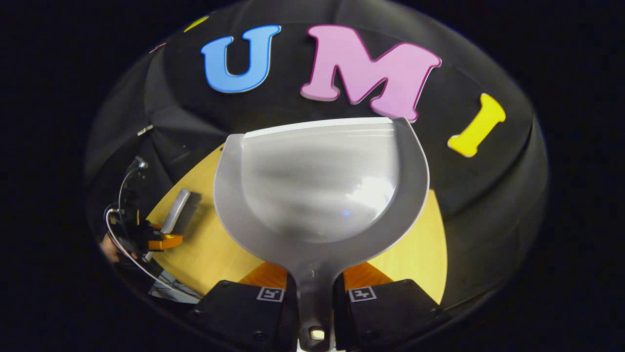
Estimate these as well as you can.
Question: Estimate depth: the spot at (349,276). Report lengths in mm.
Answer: 84

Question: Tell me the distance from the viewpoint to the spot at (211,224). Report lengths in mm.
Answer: 382

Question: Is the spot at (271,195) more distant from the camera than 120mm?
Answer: Yes

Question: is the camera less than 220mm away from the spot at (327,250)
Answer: Yes

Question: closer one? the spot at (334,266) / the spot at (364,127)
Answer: spot at (334,266)

